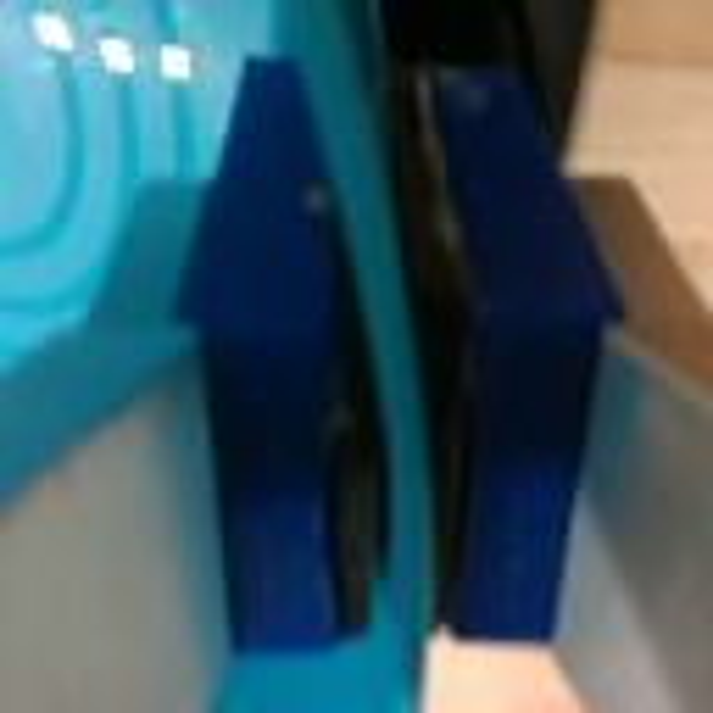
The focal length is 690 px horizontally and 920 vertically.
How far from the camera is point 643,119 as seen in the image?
1.300 feet

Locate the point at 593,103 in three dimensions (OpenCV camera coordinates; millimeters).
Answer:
(134, -108, 396)

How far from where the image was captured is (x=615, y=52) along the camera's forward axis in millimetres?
384

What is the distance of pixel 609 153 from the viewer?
1.328 ft

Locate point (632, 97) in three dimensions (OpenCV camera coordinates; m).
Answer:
(0.155, -0.109, 0.392)

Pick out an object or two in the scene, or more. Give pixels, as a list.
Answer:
- bowl (86, 197)

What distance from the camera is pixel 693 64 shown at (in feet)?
1.258

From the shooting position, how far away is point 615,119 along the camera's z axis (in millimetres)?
398

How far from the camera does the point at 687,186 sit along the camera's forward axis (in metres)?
0.407

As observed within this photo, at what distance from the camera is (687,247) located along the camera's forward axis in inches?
16.54

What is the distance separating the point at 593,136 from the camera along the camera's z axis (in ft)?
1.320
